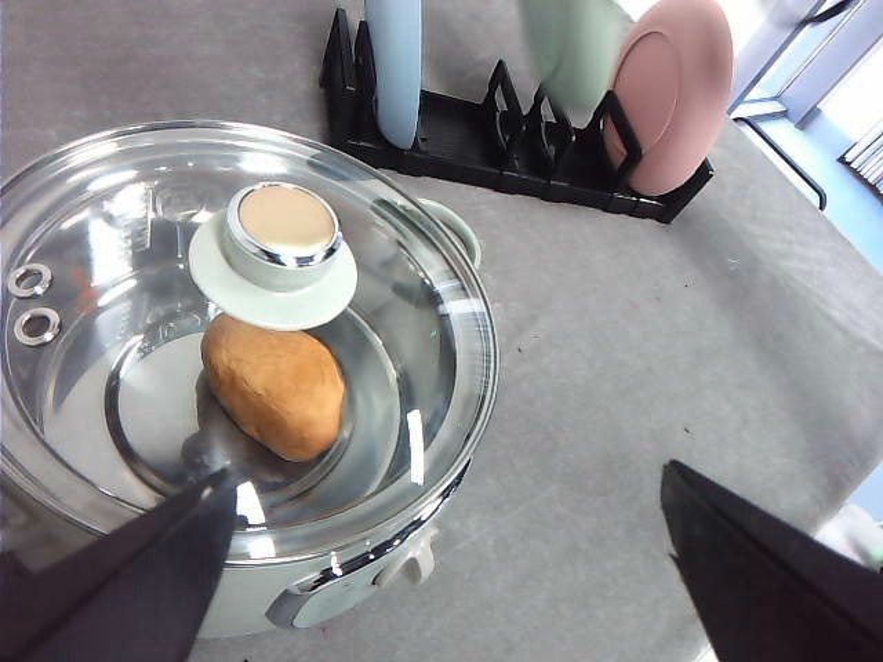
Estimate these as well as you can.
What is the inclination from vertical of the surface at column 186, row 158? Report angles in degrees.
21
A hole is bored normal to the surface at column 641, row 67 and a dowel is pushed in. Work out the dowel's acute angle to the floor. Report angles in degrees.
11
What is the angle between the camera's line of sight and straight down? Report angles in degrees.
41
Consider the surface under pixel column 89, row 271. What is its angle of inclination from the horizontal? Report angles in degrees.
78
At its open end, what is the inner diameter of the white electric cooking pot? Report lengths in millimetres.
226
